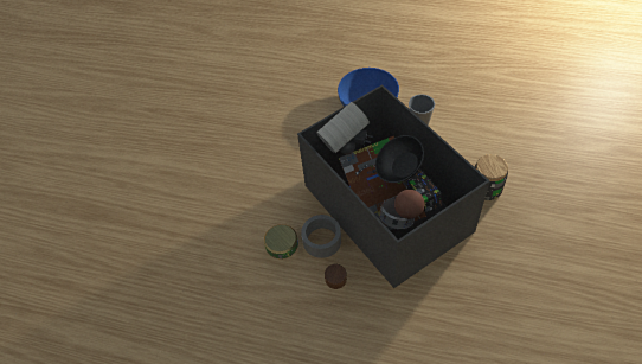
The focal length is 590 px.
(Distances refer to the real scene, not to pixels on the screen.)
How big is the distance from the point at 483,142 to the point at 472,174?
332 millimetres

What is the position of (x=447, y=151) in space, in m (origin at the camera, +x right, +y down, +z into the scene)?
(0.297, -0.072, 1.398)

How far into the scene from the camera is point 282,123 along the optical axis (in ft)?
5.741

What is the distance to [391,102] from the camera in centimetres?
150.7

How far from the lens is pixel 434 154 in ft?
4.789

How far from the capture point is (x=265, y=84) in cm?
184.9

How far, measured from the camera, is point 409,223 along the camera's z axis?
1.416m

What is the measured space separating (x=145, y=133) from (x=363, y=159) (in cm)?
69.0

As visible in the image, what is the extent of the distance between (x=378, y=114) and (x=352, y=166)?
0.175 metres

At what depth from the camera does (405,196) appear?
1.313m

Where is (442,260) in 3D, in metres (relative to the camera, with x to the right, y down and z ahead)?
(0.298, 0.191, 1.456)

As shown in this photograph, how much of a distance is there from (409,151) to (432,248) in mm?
238

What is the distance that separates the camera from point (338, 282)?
1405mm

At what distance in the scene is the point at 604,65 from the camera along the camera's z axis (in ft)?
5.898

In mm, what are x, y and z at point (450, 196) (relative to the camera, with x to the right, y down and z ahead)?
(327, 36, 1498)

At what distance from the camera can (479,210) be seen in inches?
55.30

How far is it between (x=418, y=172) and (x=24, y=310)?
102.8cm
